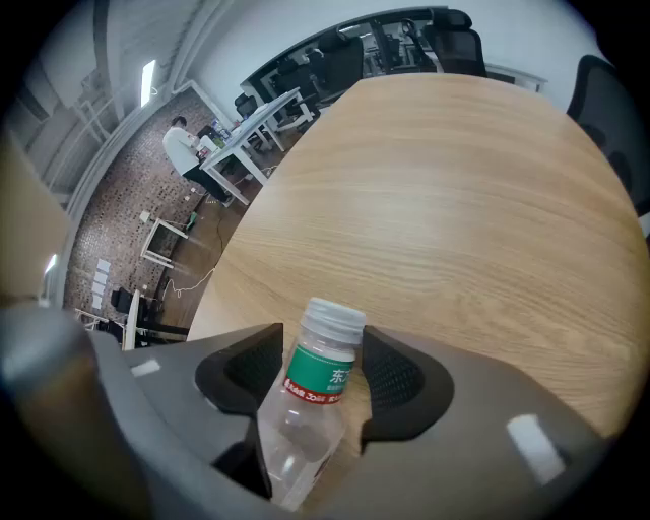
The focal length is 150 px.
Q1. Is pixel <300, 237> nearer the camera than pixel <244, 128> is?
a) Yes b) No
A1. a

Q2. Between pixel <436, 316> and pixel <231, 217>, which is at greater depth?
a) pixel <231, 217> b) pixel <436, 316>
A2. a

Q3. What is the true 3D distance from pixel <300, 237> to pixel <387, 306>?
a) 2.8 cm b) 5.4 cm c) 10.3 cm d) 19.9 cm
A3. c

